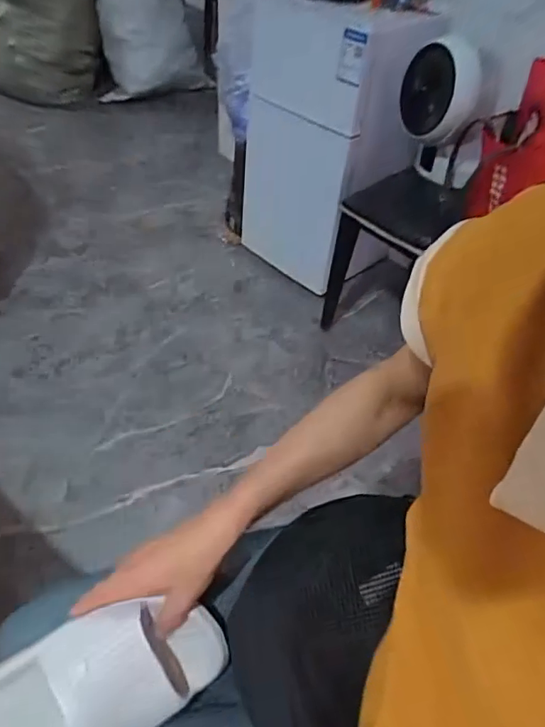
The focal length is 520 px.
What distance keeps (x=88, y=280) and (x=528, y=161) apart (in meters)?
1.46

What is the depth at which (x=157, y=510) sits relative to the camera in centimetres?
122.9

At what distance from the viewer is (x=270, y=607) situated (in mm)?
452

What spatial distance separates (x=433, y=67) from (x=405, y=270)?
0.86 meters

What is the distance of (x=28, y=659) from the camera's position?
48.7 cm

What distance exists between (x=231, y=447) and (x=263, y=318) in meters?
0.54

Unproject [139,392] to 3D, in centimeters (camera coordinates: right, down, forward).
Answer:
(-37.2, 8.2, 145.5)

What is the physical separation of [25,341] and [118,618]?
126.6 cm

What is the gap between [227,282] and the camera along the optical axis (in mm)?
1839

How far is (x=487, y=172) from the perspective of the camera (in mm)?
1140

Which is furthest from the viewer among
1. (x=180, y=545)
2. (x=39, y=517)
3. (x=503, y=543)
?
(x=39, y=517)

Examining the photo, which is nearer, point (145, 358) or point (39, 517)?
point (39, 517)

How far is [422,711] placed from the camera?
0.35m

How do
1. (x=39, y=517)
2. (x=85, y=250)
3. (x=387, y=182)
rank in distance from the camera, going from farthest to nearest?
(x=85, y=250) > (x=387, y=182) > (x=39, y=517)

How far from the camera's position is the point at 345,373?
1568mm

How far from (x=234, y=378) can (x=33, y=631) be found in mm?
1087

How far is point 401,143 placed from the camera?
1456 mm

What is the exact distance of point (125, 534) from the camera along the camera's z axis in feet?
3.98

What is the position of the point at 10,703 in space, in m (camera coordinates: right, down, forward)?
(-0.244, 0.318, 0.487)

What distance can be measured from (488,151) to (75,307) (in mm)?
1307

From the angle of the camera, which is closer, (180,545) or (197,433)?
(180,545)

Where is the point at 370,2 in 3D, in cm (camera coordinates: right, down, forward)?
(27.5, -101.6, 146.6)

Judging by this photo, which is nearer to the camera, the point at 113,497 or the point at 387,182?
the point at 113,497
